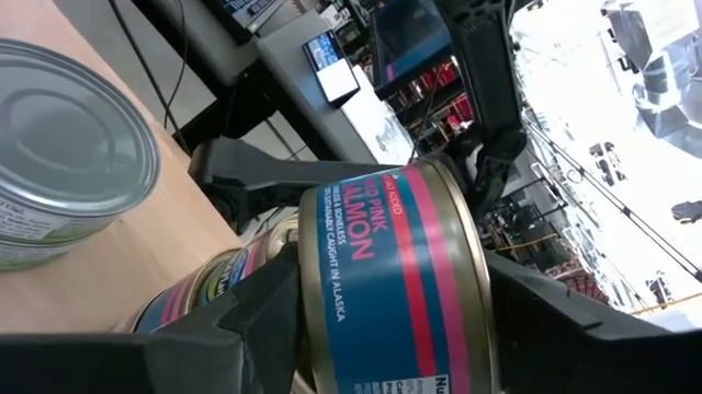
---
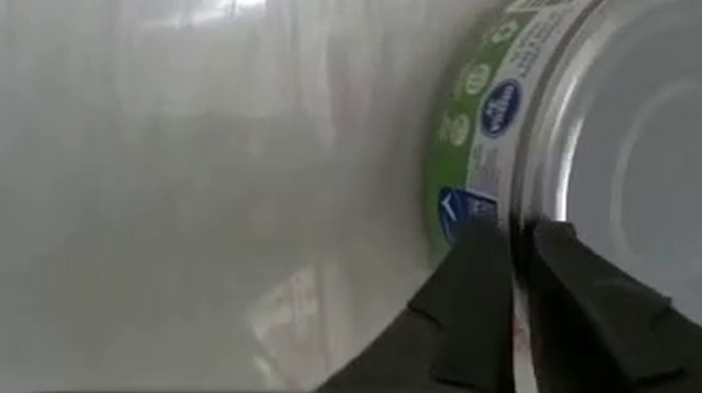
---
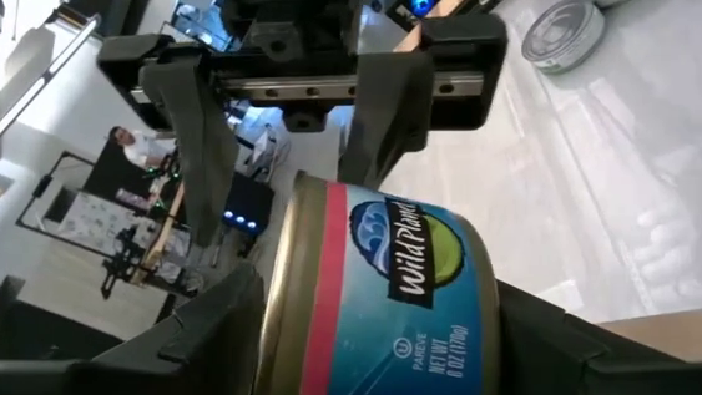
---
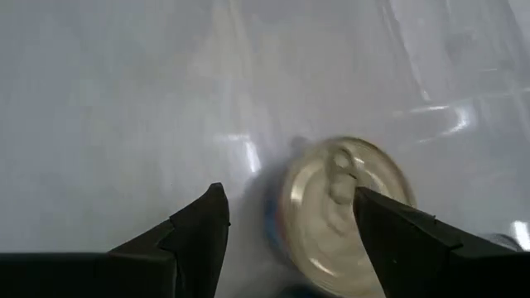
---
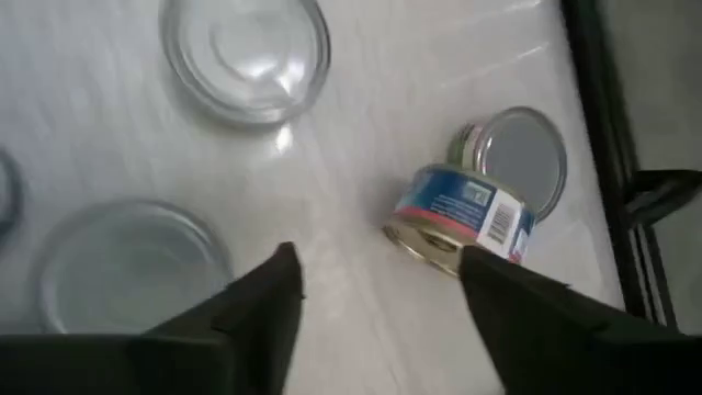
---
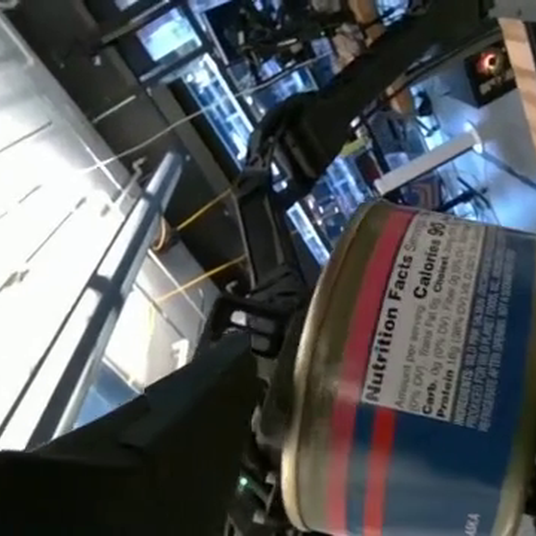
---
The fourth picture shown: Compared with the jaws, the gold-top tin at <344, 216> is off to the right.
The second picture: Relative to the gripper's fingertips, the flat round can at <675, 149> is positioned 3 centimeters right, 1 centimeter up and 2 centimeters forward.
